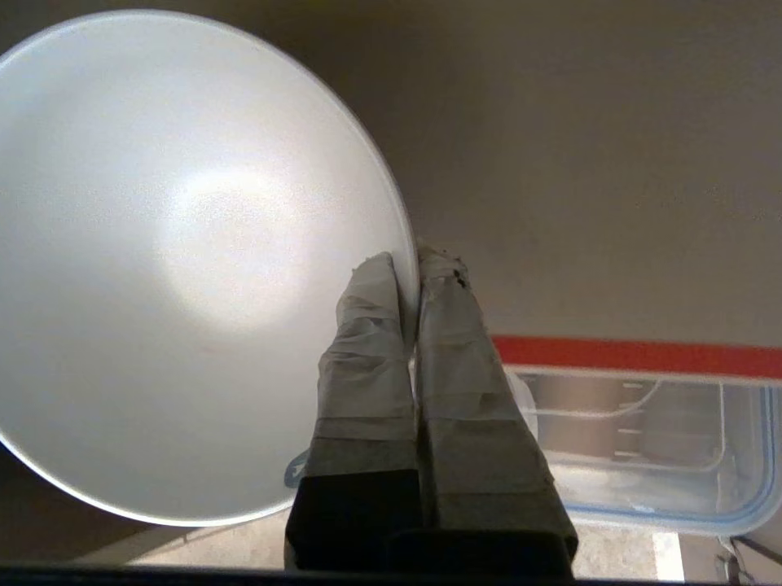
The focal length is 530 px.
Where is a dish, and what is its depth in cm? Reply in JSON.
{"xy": [149, 260], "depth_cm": 16.3}
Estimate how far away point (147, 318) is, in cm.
16.2
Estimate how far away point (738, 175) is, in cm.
16.5
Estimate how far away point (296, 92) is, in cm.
12.1
